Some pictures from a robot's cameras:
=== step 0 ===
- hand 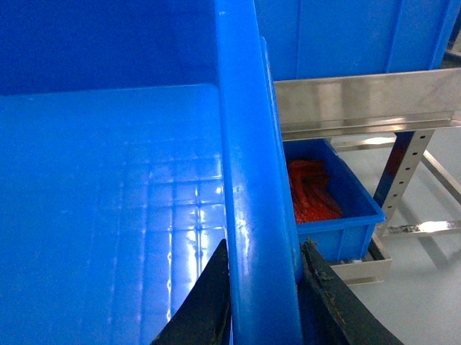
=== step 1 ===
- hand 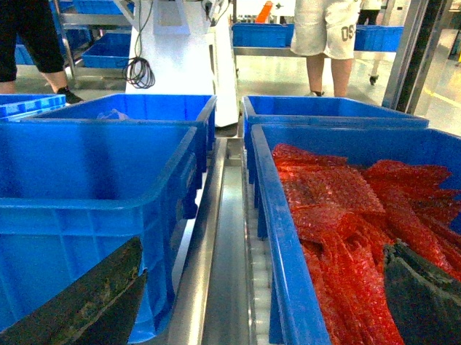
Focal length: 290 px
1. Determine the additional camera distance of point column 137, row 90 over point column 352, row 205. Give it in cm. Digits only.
88.4
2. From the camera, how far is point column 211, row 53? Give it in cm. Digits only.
128.6
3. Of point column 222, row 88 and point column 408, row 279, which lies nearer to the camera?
point column 408, row 279
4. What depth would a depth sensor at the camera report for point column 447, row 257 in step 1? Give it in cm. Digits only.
34.1
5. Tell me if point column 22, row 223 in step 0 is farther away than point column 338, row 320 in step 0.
yes
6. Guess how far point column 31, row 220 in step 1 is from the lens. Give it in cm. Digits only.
23.9
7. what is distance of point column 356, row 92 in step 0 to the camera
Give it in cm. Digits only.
45.7
